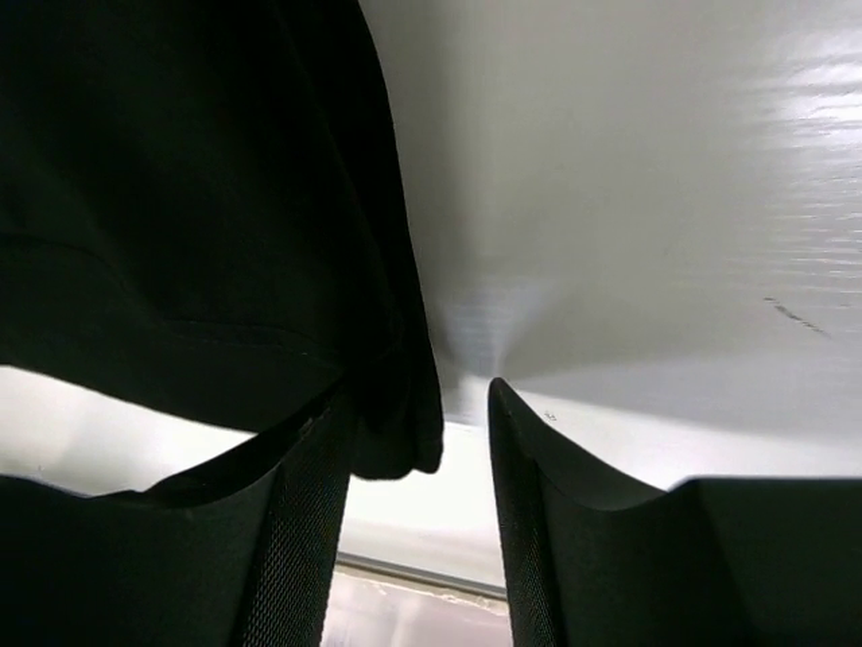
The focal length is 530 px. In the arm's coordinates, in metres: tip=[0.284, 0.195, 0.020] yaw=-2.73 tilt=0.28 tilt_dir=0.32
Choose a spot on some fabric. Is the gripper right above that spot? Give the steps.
Fabric: pixel (208, 263)
Going straight down, the gripper lands at: (424, 382)
Offset right in the picture ~ -0.052 m
Offset up in the picture ~ 0.039 m
Picture right, in the arm's axes = (cos(yaw), sin(yaw)) = (cos(-2.73), sin(-2.73)) = (-0.916, -0.400)
Picture up, in the arm's axes = (-sin(yaw), cos(yaw)) = (0.400, -0.916)
Move = offset right * picture right + offset up * picture up = -0.052 * (-0.916, -0.400) + 0.039 * (0.400, -0.916) = (0.063, -0.015) m
Target = tip + move = (0.284, 0.195) + (0.063, -0.015) = (0.347, 0.180) m
Distance to move = sqrt(0.063**2 + (-0.015)**2) = 0.065 m
Lined up (within 0.02 m)? 0.065 >= 0.02, so no
